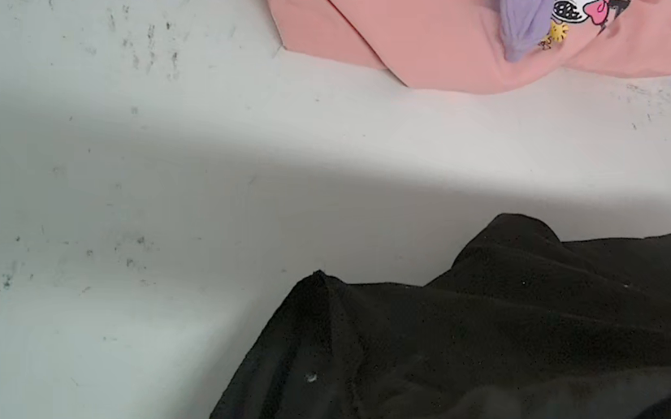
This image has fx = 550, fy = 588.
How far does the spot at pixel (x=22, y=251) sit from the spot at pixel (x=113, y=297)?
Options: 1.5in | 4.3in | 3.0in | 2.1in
2.1in
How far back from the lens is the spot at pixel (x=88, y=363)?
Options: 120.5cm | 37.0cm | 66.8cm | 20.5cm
37.0cm
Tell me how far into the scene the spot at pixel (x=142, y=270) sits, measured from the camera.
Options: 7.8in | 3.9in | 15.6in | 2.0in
15.6in
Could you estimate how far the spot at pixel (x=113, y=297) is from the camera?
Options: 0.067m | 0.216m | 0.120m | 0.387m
0.387m
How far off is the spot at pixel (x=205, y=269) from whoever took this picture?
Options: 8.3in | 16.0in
16.0in
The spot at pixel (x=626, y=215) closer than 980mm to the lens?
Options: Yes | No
Yes
